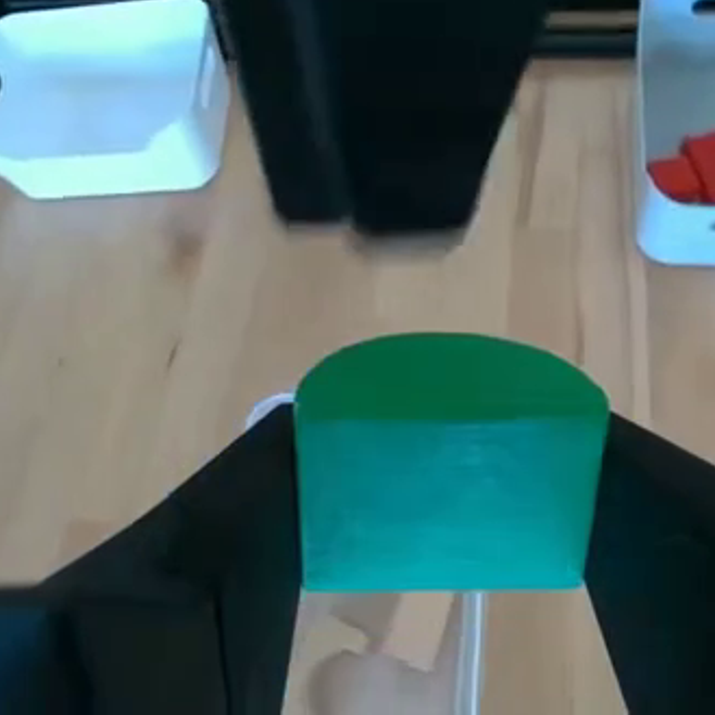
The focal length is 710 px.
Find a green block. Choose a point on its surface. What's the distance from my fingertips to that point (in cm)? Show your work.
Where the fingertips would meet: at (442, 439), depth ~ 10.9 cm
Green block: at (450, 422), depth ~ 8.8 cm
Forward = object depth - fingertip depth = 8.8 - 10.9 = -2.1 cm
Right of the fingertips ~ -0.1 cm
Down from the fingertips ~ -0.6 cm
Distance = sqrt(forward**2 + right**2 + down**2) = sqrt((-2.1)**2 + (-0.1)**2 + (-0.6)**2) = 2.2 cm
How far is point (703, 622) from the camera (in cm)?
6.9
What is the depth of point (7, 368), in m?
0.538
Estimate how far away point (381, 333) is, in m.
0.505
